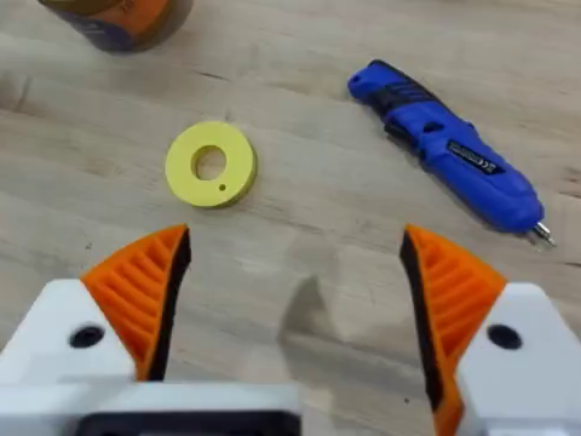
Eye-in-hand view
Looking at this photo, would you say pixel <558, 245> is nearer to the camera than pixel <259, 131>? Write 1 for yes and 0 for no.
1
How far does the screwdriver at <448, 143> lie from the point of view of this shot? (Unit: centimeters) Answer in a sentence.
Its depth is about 38.3 cm.
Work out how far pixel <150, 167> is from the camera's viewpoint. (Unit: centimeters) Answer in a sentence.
I'd estimate 45.9 cm.
